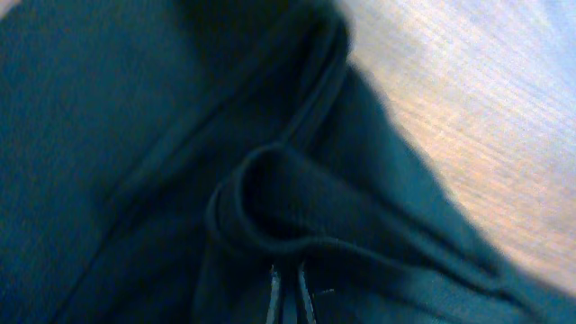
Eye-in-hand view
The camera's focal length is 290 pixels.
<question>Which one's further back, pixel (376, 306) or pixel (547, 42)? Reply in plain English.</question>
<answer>Between pixel (376, 306) and pixel (547, 42), the greater distance from the camera belongs to pixel (547, 42).</answer>
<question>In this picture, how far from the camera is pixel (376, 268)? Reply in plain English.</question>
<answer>By my estimate, pixel (376, 268) is 13.9 centimeters from the camera.</answer>
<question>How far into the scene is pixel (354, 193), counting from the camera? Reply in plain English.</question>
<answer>The image puts pixel (354, 193) at a depth of 13.3 centimeters.</answer>
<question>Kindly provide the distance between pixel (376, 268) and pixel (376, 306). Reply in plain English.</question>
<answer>From pixel (376, 268) to pixel (376, 306) it is 2.0 centimeters.</answer>
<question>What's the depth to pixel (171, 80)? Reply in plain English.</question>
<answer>In this image, the depth of pixel (171, 80) is roughly 11.2 centimeters.</answer>
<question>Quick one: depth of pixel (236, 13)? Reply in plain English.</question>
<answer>Seen from the camera, pixel (236, 13) lies at a depth of 11.9 centimeters.</answer>
